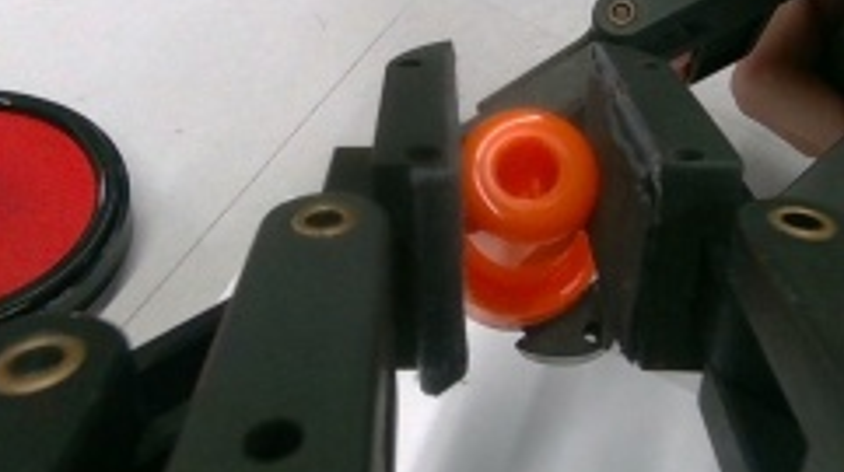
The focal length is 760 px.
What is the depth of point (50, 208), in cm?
17.1
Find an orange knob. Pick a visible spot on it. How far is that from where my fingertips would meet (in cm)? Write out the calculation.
Where the fingertips would meet: pixel (503, 149), depth ≈ 10.8 cm
Orange knob: pixel (527, 155), depth ≈ 10.5 cm
Forward = object depth - fingertip depth = 10.5 - 10.8 = -0.3 cm
Right of the fingertips ≈ 0.3 cm
Down from the fingertips ≈ 0.1 cm
Total distance = sqrt(forward^2 + right^2 + down^2) = sqrt((-0.3)^2 + 0.3^2 + 0.1^2) = 0.4 cm
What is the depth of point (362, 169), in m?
0.09
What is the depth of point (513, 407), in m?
0.18
